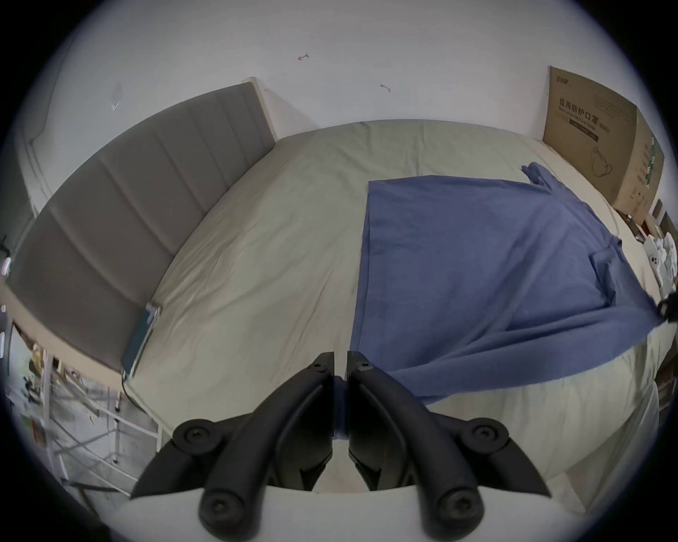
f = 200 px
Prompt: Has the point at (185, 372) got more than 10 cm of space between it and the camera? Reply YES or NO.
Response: YES

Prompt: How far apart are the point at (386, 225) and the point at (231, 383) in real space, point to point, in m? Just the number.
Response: 0.302

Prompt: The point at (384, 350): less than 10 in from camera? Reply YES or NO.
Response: YES

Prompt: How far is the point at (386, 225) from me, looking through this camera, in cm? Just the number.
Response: 29.5

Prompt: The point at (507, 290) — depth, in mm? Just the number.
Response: 186

